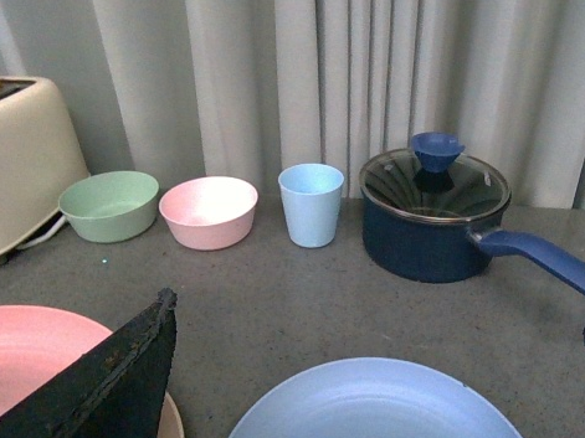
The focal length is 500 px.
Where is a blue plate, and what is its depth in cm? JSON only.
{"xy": [373, 434], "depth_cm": 37.5}
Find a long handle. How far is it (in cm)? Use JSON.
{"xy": [565, 267], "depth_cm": 41.3}
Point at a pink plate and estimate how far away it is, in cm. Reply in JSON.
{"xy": [0, 371], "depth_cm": 40.4}
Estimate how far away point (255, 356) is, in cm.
44.6
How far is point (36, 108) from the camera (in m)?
0.58
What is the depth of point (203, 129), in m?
0.66
